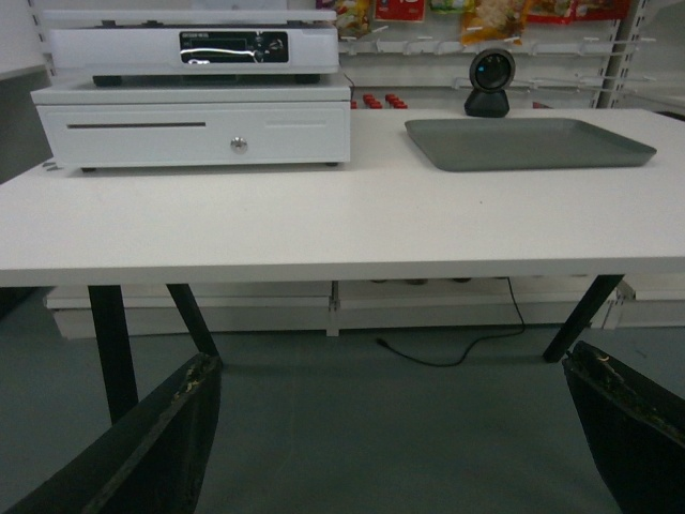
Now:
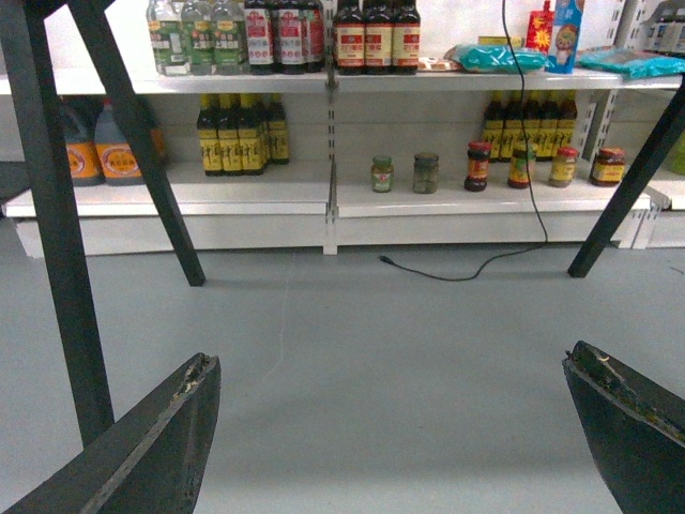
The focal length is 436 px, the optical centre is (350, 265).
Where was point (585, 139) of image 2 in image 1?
hidden
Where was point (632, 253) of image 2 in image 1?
[602, 333]
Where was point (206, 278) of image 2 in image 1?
[222, 364]
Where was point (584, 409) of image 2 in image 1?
on the gripper
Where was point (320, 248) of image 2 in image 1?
[324, 332]
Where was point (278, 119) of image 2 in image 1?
hidden
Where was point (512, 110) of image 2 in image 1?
hidden
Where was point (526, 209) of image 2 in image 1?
[505, 301]
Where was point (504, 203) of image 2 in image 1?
[487, 296]
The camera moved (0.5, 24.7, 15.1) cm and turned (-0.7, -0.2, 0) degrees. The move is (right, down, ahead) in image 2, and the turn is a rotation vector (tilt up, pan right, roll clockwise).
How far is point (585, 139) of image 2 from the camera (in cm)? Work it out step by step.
Match in image 1: hidden, so can't triangulate
Depth by eye ≈ 151.3 cm
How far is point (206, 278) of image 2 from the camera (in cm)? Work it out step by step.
Match in image 1: (222, 364)
Lens distortion: small
Without the rotation = (222, 364) rotated by (0.7, 0.2, 0) degrees = (224, 358)
Disparity in y = 358 - 278 = 80 px
Pixels from centre = 358 - 265 = 93 px
Depth = (focal length * move down - pixels from centre * move ahead) / disparity = (436 * 24.7 - 93 * 15.1) / 80 = (10769.2 - 1404.3) / 80 = 9364.9 / 80 = 117.1 cm
